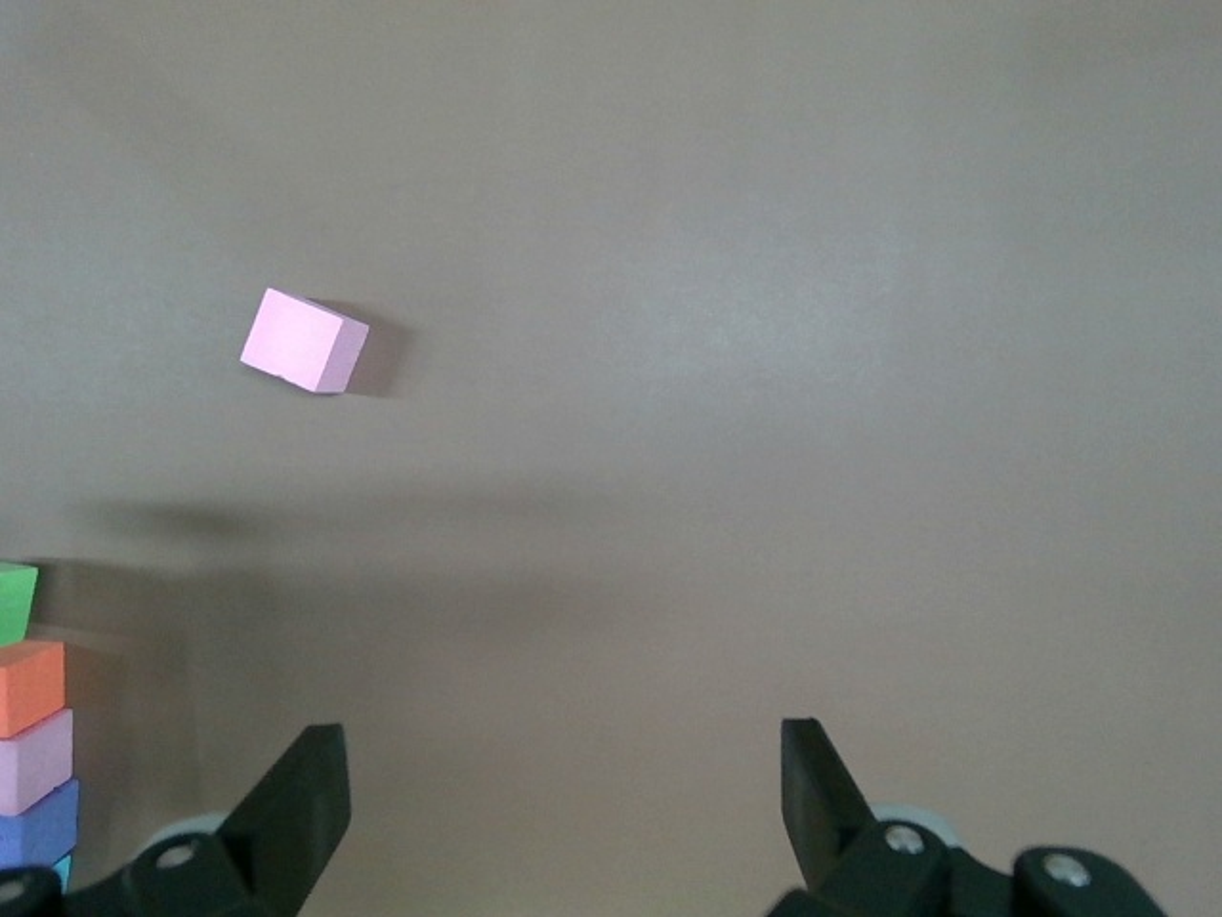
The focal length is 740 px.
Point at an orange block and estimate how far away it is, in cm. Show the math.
Location: (31, 663)
Endpoints: (32, 640), (32, 725)
Size in pixels = 725 - 640 = 85 px
Actual size ≈ 6.8 cm
Distance = focal length × actual size / size in pixels = 740 × 6.8 / 85 = 59.2 cm
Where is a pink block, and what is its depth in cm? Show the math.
Location: (308, 344)
Endpoints: (289, 381), (319, 306)
Size in pixels = √((319 - 289)² + (381 - 306)²) = 81 px
Actual size ≈ 6.0 cm
Distance = focal length × actual size / size in pixels = 740 × 6.0 / 81 = 54.8 cm
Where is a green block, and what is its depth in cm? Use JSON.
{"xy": [20, 577], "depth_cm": 61.3}
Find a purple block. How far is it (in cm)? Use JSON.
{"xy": [35, 839], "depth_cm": 60.3}
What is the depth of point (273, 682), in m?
0.642
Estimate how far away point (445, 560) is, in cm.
62.6
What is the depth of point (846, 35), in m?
0.570
